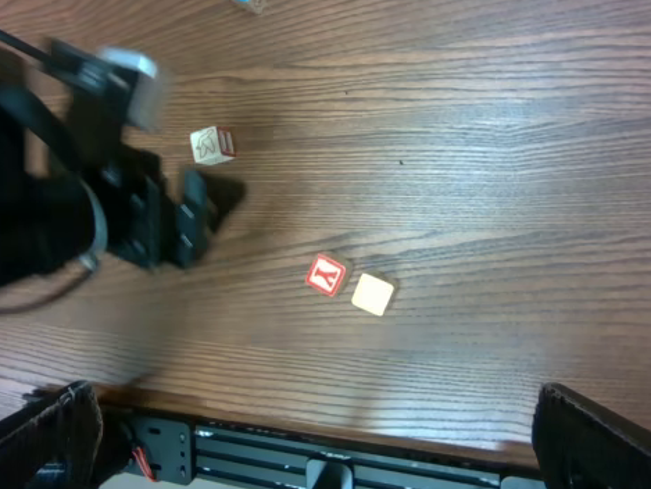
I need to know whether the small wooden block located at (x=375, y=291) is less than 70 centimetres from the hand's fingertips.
Yes
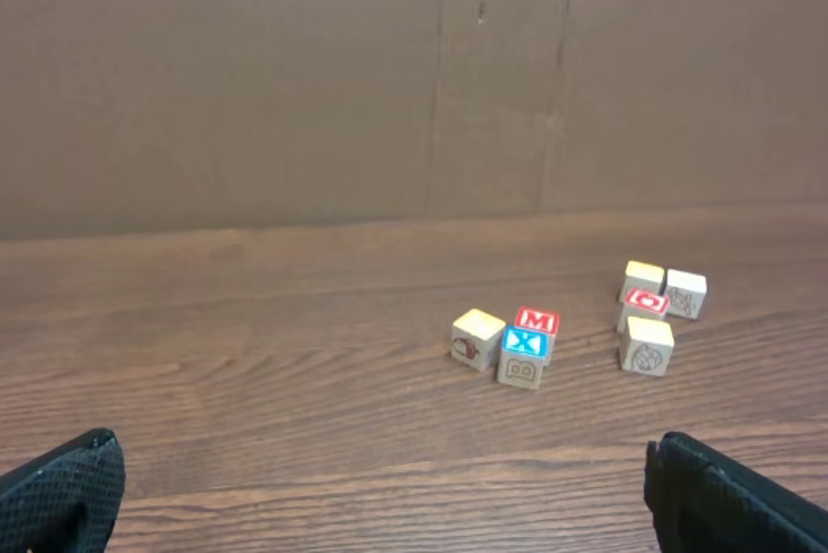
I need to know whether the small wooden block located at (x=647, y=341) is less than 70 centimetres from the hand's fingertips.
Yes
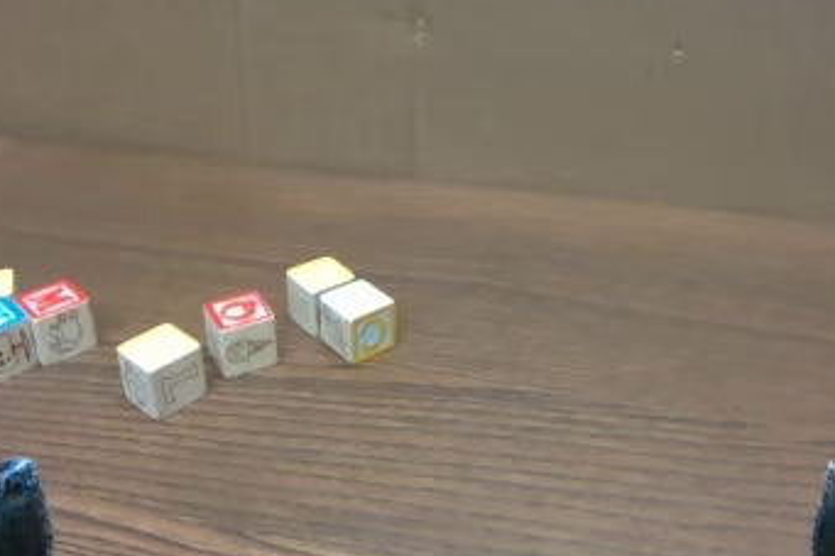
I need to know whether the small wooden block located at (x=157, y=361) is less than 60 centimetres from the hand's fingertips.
Yes
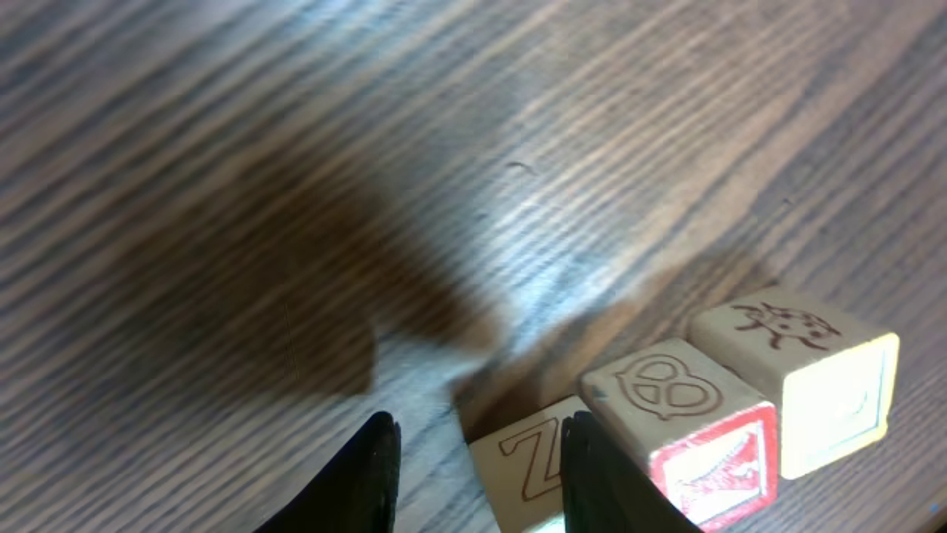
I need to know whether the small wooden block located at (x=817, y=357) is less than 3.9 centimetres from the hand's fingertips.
No
